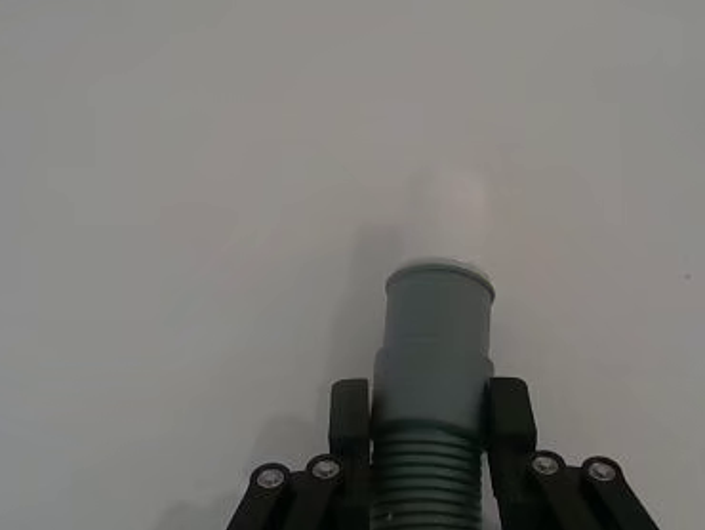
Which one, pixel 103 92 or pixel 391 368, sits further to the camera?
pixel 103 92

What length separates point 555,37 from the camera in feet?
0.723

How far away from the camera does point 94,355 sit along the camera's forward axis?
181mm

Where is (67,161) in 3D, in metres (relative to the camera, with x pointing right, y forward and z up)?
(-0.076, 0.208, 0.027)

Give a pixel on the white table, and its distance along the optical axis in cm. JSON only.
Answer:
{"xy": [82, 241], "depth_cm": 19.5}

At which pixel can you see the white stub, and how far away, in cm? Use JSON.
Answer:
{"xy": [452, 210], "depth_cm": 18.1}

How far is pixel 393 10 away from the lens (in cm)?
22.9

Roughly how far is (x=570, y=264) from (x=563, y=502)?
2.67 inches

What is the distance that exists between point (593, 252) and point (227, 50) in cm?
12.0

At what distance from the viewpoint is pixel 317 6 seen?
0.760ft

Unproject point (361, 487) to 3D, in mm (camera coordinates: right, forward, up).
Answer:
(2, 141, -43)

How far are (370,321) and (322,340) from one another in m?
0.013

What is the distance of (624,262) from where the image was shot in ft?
0.588

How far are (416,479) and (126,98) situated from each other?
136 millimetres

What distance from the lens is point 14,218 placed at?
200 millimetres

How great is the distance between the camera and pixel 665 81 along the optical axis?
0.210 m

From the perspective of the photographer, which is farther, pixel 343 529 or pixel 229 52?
pixel 229 52

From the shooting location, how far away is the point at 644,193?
0.190m
